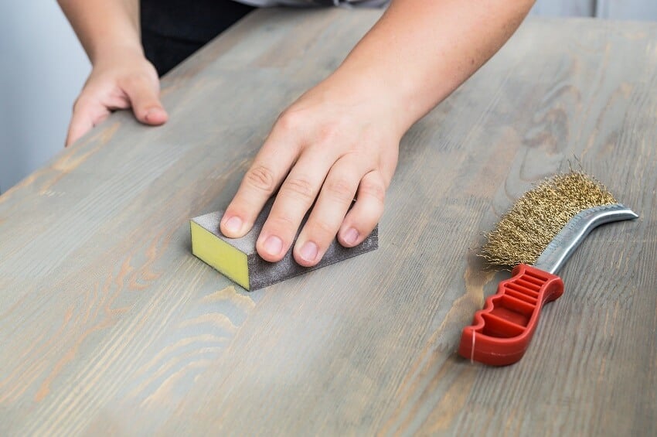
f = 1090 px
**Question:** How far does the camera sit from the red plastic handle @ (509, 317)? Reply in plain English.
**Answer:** Roughly 22.4 inches.

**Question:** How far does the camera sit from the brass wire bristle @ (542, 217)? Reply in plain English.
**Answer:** Roughly 25.4 inches.

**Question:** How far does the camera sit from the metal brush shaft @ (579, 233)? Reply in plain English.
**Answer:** Roughly 25.0 inches.

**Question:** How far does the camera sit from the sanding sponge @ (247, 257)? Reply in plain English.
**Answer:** Roughly 23.9 inches.

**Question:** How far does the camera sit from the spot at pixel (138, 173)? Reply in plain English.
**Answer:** Roughly 29.5 inches.

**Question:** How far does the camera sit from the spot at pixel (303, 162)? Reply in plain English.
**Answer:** Roughly 26.7 inches.

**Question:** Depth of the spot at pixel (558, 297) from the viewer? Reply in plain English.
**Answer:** It's roughly 23.7 inches from the lens.

